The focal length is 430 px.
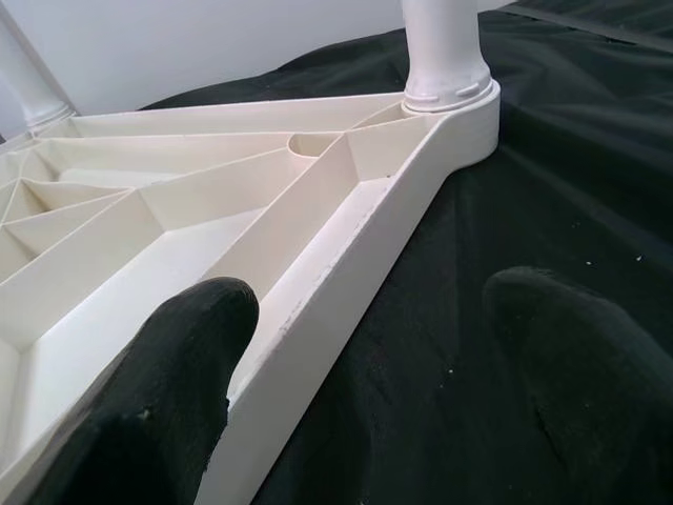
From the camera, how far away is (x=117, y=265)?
232mm

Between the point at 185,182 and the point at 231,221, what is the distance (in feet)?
0.112

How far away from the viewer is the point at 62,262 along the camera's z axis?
0.711 feet

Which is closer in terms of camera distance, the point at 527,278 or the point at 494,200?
the point at 527,278

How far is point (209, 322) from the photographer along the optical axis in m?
0.076

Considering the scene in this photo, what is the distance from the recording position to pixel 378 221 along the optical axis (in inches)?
6.38

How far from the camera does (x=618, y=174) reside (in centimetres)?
18.8

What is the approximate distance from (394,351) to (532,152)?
0.478 ft

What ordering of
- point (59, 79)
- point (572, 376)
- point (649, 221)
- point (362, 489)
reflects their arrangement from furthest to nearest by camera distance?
point (59, 79), point (649, 221), point (362, 489), point (572, 376)

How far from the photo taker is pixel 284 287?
186 mm

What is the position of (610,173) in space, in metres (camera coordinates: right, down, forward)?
(0.123, -0.033, 0.191)

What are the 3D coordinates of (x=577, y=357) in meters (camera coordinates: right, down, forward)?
(0.040, 0.018, 0.070)

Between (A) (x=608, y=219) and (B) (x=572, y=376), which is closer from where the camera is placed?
(B) (x=572, y=376)

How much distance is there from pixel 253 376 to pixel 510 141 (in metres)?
0.203

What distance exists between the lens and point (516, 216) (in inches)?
7.53

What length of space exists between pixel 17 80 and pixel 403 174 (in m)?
0.446

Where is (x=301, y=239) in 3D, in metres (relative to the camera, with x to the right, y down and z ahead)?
(-0.017, -0.004, 0.202)

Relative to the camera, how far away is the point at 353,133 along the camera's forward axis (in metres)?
0.229

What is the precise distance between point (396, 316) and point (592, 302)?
92 mm

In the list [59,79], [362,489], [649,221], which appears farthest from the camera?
[59,79]

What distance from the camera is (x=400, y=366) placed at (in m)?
0.143

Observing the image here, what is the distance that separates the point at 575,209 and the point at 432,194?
0.203 ft

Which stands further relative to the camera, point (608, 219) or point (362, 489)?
point (608, 219)
